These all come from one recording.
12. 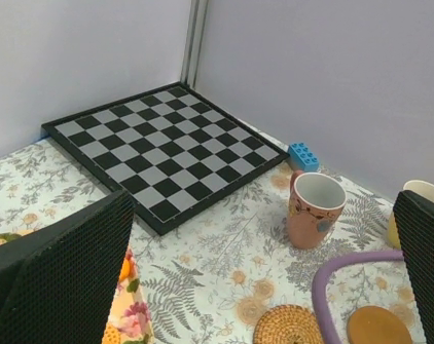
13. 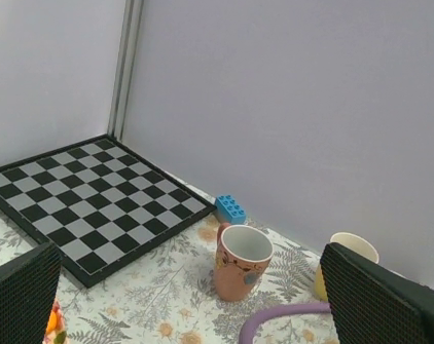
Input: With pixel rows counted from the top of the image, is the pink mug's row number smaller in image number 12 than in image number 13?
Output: yes
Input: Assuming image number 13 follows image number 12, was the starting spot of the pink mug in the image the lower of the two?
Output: no
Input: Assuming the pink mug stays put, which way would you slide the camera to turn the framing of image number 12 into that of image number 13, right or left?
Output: right
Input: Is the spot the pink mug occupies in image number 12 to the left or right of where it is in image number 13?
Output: right
